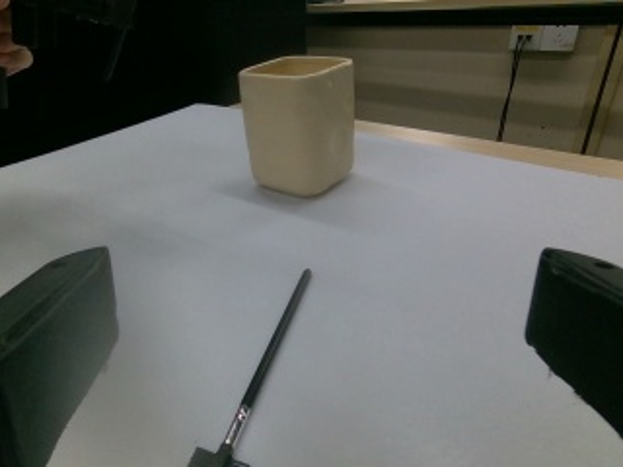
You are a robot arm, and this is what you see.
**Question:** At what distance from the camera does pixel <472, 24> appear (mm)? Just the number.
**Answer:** 1103

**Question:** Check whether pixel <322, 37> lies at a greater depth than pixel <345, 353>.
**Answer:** yes

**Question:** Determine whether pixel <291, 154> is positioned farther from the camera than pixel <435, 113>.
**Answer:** no

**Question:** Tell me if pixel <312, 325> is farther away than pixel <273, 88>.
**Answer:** no

